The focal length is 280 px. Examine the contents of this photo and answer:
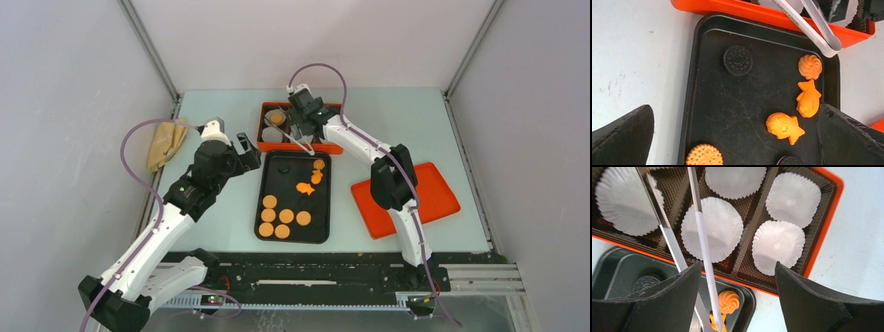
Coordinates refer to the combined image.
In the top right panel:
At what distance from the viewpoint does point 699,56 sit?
1.270 ft

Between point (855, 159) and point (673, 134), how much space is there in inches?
11.25

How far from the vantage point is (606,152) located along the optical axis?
0.313ft

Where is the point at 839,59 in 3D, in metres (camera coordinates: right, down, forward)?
(0.163, -0.036, 0.451)

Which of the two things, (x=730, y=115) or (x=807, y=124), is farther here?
(x=807, y=124)

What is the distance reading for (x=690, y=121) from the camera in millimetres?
365

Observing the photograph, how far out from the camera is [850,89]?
480 mm

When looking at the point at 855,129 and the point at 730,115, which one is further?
the point at 730,115

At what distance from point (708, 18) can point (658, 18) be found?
0.067 m

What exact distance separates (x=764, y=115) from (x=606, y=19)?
248 mm

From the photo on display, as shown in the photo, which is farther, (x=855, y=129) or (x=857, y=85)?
(x=857, y=85)

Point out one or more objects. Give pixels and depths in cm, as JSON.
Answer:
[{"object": "tray", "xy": [735, 116], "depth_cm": 39.0}]

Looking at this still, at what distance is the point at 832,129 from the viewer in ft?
0.409

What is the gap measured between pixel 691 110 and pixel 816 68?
20.9cm

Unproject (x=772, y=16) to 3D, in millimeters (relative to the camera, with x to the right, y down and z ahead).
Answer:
(47, -92, 390)

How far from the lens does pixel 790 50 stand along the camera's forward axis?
0.446 meters

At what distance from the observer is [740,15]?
392 mm

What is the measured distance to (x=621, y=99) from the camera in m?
0.341
